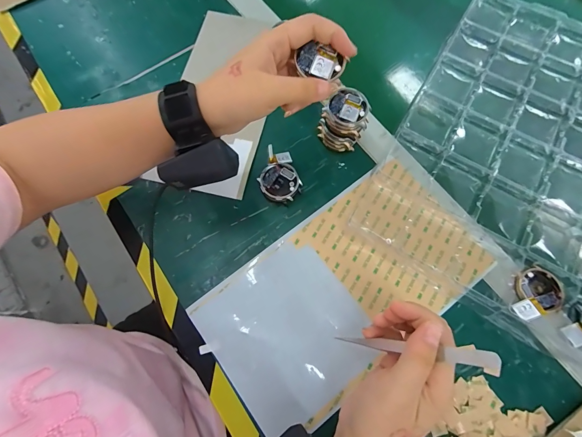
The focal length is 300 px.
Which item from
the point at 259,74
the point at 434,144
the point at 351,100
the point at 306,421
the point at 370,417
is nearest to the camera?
the point at 370,417

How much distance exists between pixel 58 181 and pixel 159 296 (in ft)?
0.483

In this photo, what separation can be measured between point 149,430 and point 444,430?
0.261 metres

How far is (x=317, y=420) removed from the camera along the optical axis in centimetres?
28.9

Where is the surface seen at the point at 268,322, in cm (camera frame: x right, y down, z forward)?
(-2.3, 10.9, 31.9)

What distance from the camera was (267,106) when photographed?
25.3 centimetres

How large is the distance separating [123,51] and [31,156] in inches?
9.42

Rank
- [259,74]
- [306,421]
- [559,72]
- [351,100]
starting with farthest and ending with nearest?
[559,72] > [351,100] > [306,421] > [259,74]

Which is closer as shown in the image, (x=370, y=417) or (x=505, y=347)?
(x=370, y=417)

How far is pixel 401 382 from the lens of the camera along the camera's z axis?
203 mm

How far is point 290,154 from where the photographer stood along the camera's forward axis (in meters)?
0.378

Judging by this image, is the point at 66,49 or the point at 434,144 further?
the point at 66,49

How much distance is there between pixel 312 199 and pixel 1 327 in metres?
0.298

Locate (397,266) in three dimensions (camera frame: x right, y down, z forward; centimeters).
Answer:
(11.7, 5.2, 33.4)

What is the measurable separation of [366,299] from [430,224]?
114mm

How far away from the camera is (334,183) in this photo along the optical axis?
36.9 cm

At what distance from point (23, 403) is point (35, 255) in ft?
3.903

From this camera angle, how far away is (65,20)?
0.453 m

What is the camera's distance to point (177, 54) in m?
0.434

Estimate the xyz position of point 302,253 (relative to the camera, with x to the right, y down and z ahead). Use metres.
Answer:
(0.013, 0.039, 0.342)

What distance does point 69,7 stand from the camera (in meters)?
0.462

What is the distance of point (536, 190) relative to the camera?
359 millimetres
